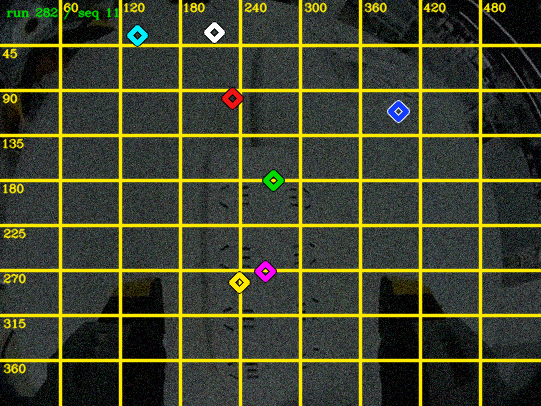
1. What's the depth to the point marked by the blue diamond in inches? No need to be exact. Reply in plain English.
The distance between the lens and the point marked by the blue diamond is 12 inches.
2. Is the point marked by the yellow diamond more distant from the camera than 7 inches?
No
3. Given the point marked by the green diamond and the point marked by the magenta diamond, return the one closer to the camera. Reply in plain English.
Between the point marked by the green diamond and the point marked by the magenta diamond, the one more in the foreground is the point marked by the magenta diamond.
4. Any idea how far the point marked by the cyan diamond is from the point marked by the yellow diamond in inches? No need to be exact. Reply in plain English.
The estimated distance from the point marked by the yellow diamond to the point marked by the cyan diamond is 16 inches.
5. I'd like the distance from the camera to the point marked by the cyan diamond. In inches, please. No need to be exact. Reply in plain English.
The photo places the point marked by the cyan diamond at a depth of 8 inches.
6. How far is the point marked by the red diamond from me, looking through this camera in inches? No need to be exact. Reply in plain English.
The range from the camera to the point marked by the red diamond is 8 inches.
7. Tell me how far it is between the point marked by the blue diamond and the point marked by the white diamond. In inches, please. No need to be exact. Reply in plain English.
In the real scene, the point marked by the blue diamond and the point marked by the white diamond are separated by 14 inches, point to point.
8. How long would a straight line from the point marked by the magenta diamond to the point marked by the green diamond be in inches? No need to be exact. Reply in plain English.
The point marked by the magenta diamond and the point marked by the green diamond sit about 3 inches from each other.
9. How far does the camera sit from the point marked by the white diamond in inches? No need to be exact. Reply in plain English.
The distance from the camera to the point marked by the white diamond is 10 inches.
